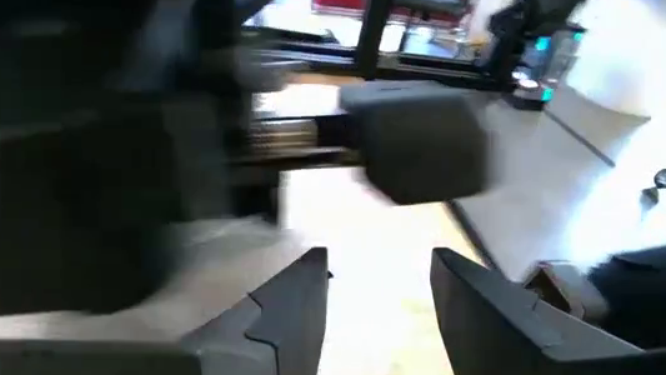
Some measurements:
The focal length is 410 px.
Q: distance point column 466, row 221 and point column 350, row 314
Answer in inches.
A: A straight line from point column 466, row 221 to point column 350, row 314 would be 6.9 inches long.
Q: Compute the depth of point column 189, row 169 in camera coordinates. Answer in inches.
A: Seen from the camera, point column 189, row 169 lies at a depth of 2.9 inches.
Q: Tell me the distance from the camera to point column 108, row 273. Answer in inches.
A: From the viewpoint of this photo, point column 108, row 273 is 2.7 inches away.
Q: Does point column 466, row 221 lie beyond 30 inches of the camera? True or false?
A: false
Q: Depth check: which is nearer the camera, point column 233, row 326 or point column 350, row 314?
A: Of point column 233, row 326 and point column 350, row 314, the one in front from the camera's view is point column 233, row 326.
Q: How far back from the lens is point column 299, row 69? Answer in inches.
A: Judging by eye, point column 299, row 69 is 23.7 inches from the camera.
Q: Say the depth of point column 470, row 256. Answer in inches.
A: Judging by eye, point column 470, row 256 is 14.0 inches from the camera.
Q: Estimate, in the real 3D scene, the distance from point column 233, row 326 to point column 299, row 69. Answer in inches.
A: Straight-line distance, point column 233, row 326 to point column 299, row 69: 22.5 inches.
